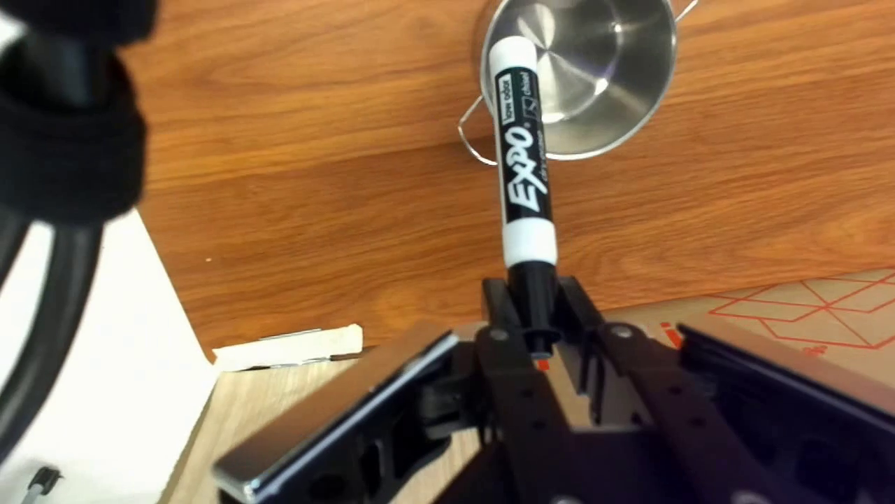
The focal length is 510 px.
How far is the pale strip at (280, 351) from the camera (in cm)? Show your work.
Real span ≈ 11.9 cm
Edges: (215, 362), (362, 338)
Span in pixels = √((362 - 215)² + (362 - 338)²) = 149 px
Distance = focal length · real span / span in pixels = 510 · 11.9 / 149 = 40.7 cm
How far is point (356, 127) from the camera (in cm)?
32.4
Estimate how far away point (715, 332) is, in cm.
12.2
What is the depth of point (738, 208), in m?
0.357
